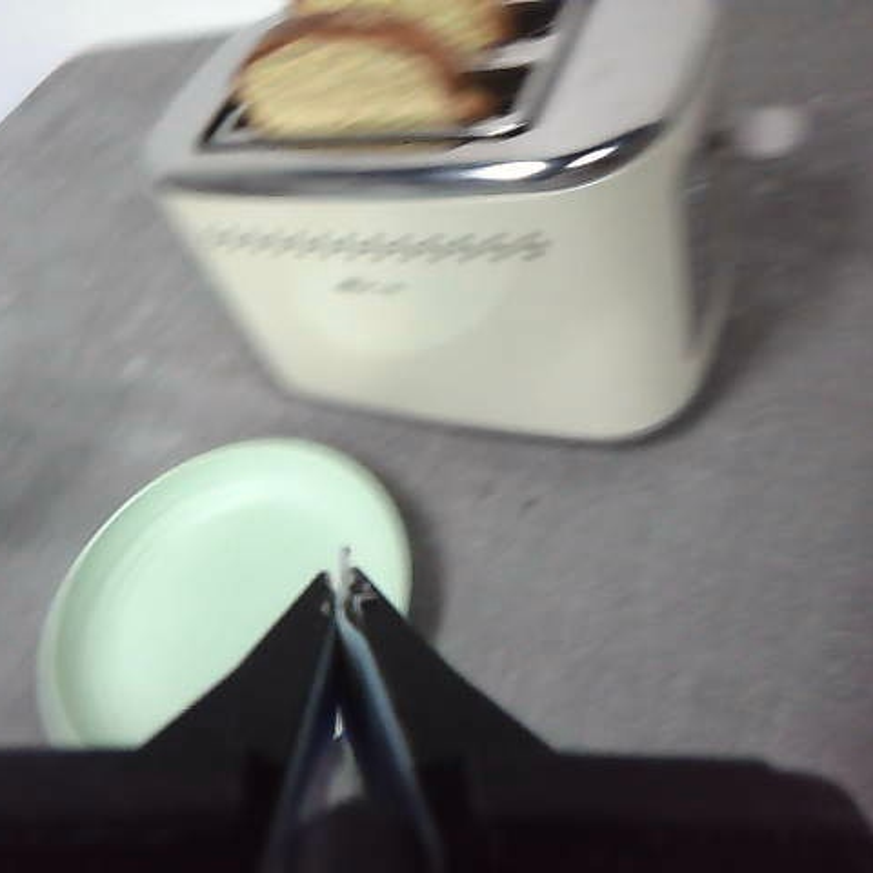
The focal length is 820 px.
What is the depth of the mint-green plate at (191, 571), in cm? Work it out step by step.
True size ≈ 20.2 cm
Edge pixels: (39, 665), (385, 490)
Size in pixels = √((385 - 39)² + (665 - 490)²) = 388 px
Distance = focal length × true size / size in pixels = 820 × 20.2 / 388 = 42.7 cm
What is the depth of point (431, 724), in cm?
8.5
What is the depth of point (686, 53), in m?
0.302
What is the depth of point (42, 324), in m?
0.671
